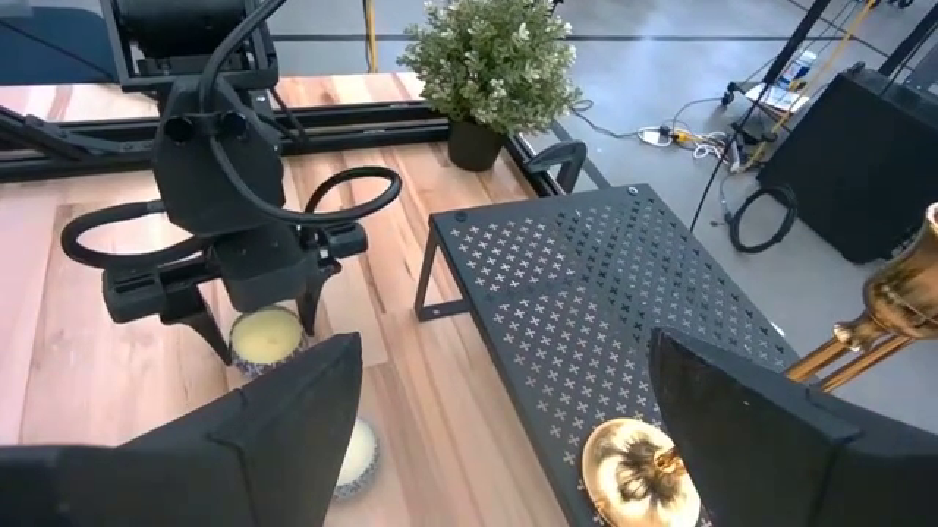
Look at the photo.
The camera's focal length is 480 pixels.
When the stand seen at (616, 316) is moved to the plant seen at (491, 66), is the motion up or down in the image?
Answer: up
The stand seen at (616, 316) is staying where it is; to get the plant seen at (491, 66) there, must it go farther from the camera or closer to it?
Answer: closer
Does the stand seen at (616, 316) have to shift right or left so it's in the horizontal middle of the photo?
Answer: left
